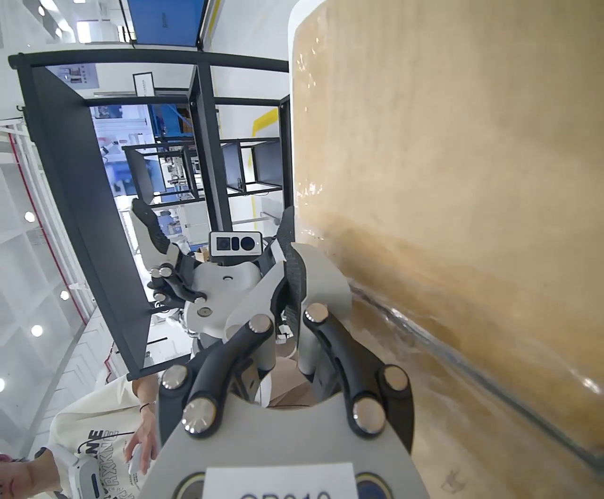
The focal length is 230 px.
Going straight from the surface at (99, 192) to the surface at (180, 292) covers 62.7 cm.
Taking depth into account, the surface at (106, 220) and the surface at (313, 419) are 75.2 cm apart.
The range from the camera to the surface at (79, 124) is 52.4 cm.
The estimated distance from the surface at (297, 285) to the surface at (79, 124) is 75.5 cm.
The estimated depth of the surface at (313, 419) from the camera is 6.0 cm.
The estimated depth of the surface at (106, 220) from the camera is 59.9 cm.
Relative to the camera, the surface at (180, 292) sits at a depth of 17.6 cm.
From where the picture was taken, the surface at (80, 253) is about 47.1 cm away.
